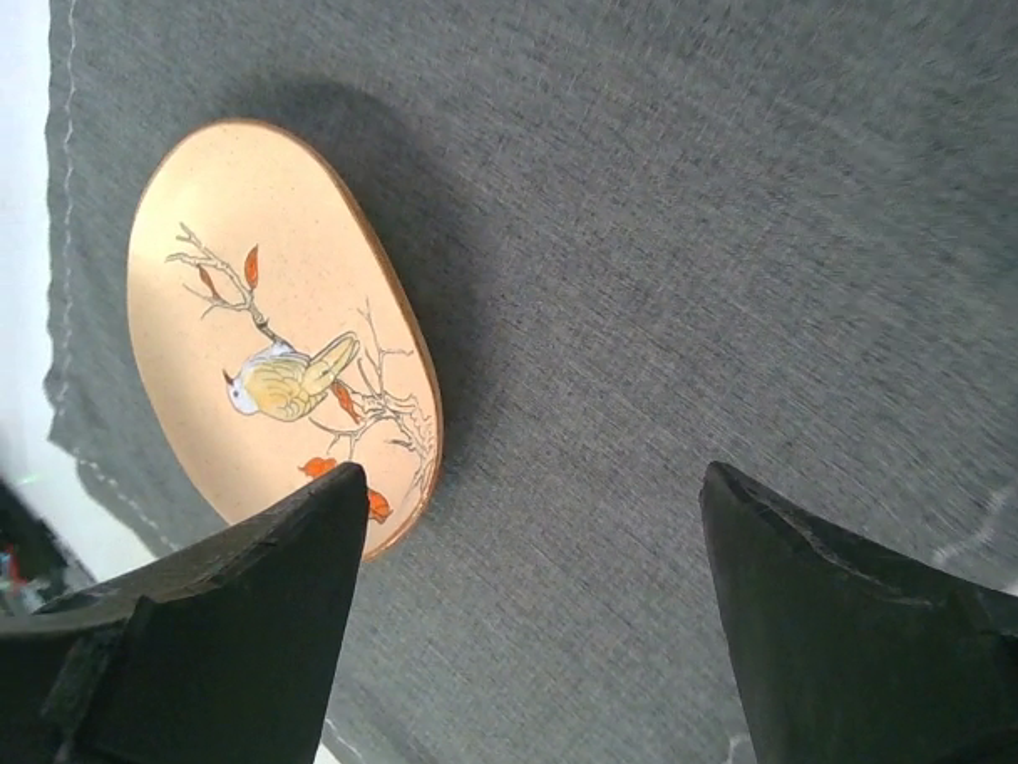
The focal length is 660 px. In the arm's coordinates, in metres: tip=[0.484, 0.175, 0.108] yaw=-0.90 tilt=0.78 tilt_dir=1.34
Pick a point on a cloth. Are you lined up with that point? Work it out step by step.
Cloth: pixel (757, 235)
Where the gripper would land if it went straight down: (670, 382)
Error right in the image ≈ 0.024 m
Error up in the image ≈ 0.050 m
Image right, in the arm's axes = (cos(yaw), sin(yaw)) = (cos(-0.90), sin(-0.90)) = (0.622, -0.783)
Image up, in the arm's axes = (-sin(yaw), cos(yaw)) = (0.783, 0.622)
Move = error right × image right + error up × image up = 0.024 × (0.622, -0.783) + 0.050 × (0.783, 0.622) = (0.054, 0.012) m
Goal = tip + move = (0.484, 0.175) + (0.054, 0.012) = (0.538, 0.187) m
Distance to move = √(0.054² + 0.012²) = 0.055 m
Lined up (within 0.02 m)? 0.055 ≥ 0.02, so no
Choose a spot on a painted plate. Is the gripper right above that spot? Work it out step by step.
Painted plate: pixel (280, 352)
Where the gripper would land if it went straight down: (670, 382)
Error right in the image ≈ -0.192 m
Error up in the image ≈ -0.011 m (measured parallel to the ground, though from here the point appears above the landing spot)
Image right, in the arm's axes = (cos(yaw), sin(yaw)) = (cos(-0.90), sin(-0.90)) = (0.622, -0.783)
Image up, in the arm's axes = (-sin(yaw), cos(yaw)) = (0.783, 0.622)
Move = error right × image right + error up × image up = -0.192 × (0.622, -0.783) + (-0.011) × (0.783, 0.622) = (-0.128, 0.143) m
Goal = tip + move = (0.484, 0.175) + (-0.128, 0.143) = (0.356, 0.318) m
Distance to move = √((-0.128)² + 0.143²) = 0.192 m
Lined up (within 0.02 m)? 0.192 ≥ 0.02, so no
